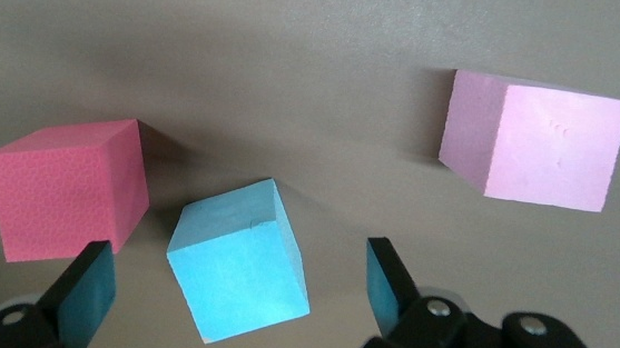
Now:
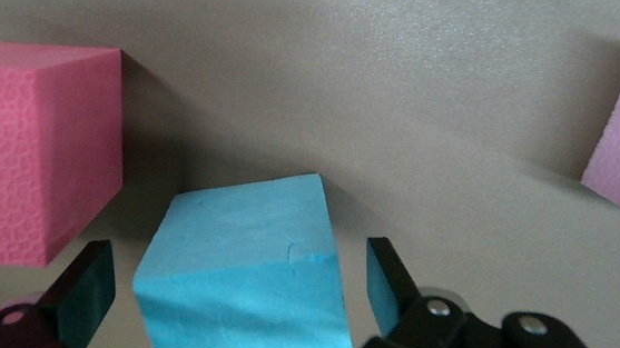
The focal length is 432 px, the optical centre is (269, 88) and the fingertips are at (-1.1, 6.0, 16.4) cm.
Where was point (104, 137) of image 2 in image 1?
[136, 174]
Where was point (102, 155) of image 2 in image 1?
[137, 185]
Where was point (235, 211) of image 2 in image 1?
[221, 208]
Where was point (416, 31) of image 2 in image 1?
[317, 82]
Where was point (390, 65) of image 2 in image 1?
[305, 105]
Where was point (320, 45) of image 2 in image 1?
[260, 98]
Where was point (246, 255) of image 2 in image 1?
[228, 230]
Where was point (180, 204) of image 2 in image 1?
[188, 210]
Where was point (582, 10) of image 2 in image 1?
[417, 53]
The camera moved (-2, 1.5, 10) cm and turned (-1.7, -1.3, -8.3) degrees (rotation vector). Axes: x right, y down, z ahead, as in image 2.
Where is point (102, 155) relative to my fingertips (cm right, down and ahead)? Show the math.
Same point in image 1: (137, 185)
Lens distortion: small, but the parallax is too slight for a reliable depth
Estimated depth ≈ 15.7 cm
Right of the camera = (x − centre x) × depth / focal length = (102 − 269) × 15.7 / 432 = -6.1 cm
Down from the camera = (y − centre y) × depth / focal length = (155 − 88) × 15.7 / 432 = 2.4 cm
Offset = (right, down, depth) − fingertips = (-6.1, 2.4, 15.7) − (-1.1, 6.0, 16.4) = (-5.0, -3.6, -0.7) cm
If I closed now, would that point be between the fingertips? no
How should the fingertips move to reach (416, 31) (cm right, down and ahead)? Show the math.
Same point in image 1: (317, 82)
Lens distortion: small
With the camera's turn undone = (317, 82) rotated by (1.7, 1.3, 8.3) degrees = (328, 77)
Disparity in x = 328 − 416 = -88 px
Pixels from centre = 328 − 269 = 59 px
Depth = (focal length × move right − pixels from centre × move ahead) / disparity = (432 × (-2) − 59 × 10) / (-88) = (-864 − 590) / (-88) = -1454 / (-88) = 16.5 cm
Right of the camera = (x − centre x) × depth / focal length = (416 − 269) × 16.5 / 432 = 5.6 cm
Down from the camera = (y − centre y) × depth / focal length = (31 − 88) × 16.5 / 432 = -2.2 cm
Offset = (right, down, depth) − fingertips = (5.6, -2.2, 16.5) − (-1.1, 6.0, 16.4) = (6.7, -8.2, 0.1) cm
If I closed now, would that point be between the fingertips? no
